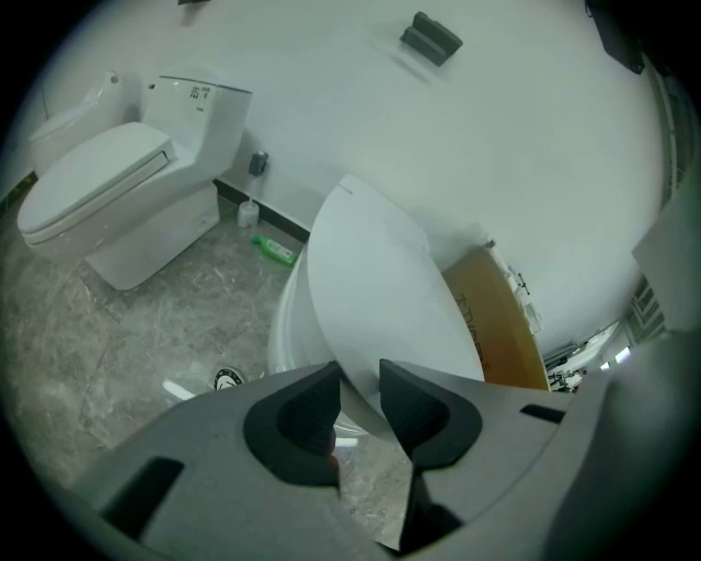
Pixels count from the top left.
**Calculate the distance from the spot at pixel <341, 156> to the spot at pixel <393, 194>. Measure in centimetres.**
27.9 centimeters.

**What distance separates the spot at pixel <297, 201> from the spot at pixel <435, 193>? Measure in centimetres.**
65.5 centimeters.

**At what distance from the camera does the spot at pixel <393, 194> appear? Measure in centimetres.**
67.6 centimeters.

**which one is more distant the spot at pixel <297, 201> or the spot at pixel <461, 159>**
The spot at pixel <297, 201>.

